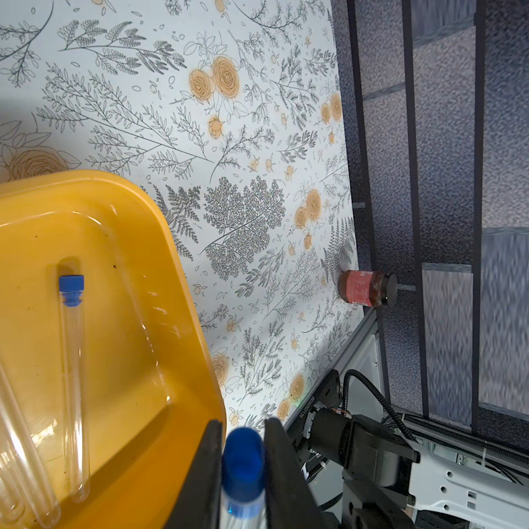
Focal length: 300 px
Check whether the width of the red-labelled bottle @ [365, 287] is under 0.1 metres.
Yes
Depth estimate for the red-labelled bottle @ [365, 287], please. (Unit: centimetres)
49.6 centimetres
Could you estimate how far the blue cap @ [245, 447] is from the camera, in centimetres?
8.6 centimetres
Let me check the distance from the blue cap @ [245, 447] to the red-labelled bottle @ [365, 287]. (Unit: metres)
0.460 metres
